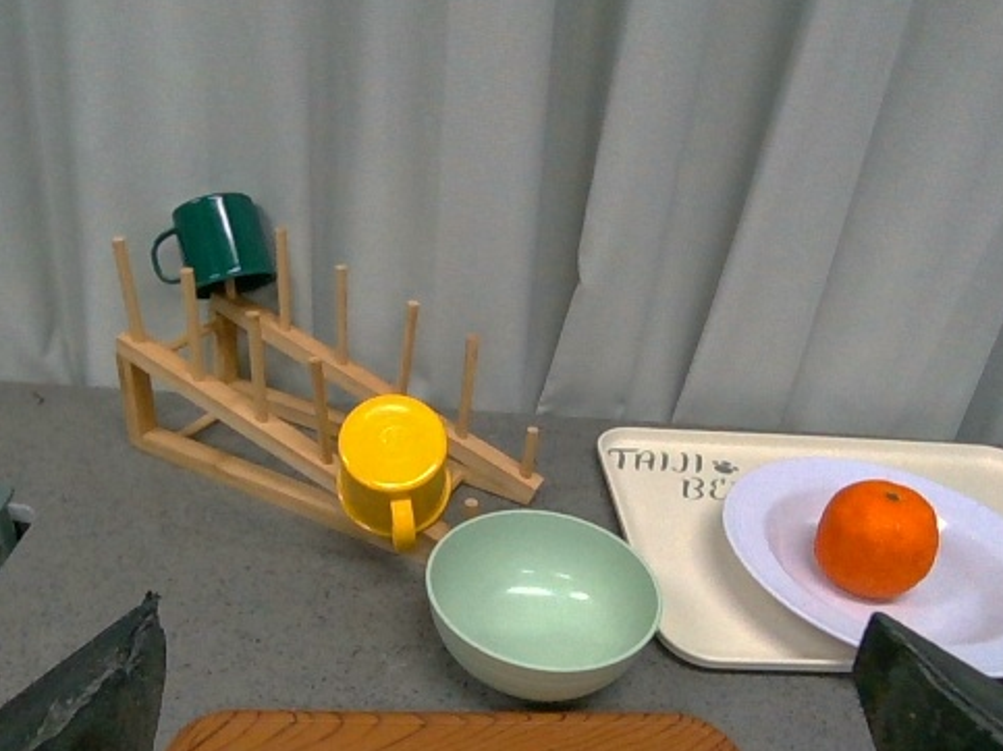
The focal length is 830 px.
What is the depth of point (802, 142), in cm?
61.7
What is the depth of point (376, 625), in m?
0.528
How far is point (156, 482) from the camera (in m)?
0.650
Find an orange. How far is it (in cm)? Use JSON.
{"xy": [877, 536], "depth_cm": 53.0}
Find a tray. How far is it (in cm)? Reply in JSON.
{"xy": [669, 478], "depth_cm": 69.1}
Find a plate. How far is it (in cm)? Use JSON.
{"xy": [997, 602], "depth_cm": 56.8}
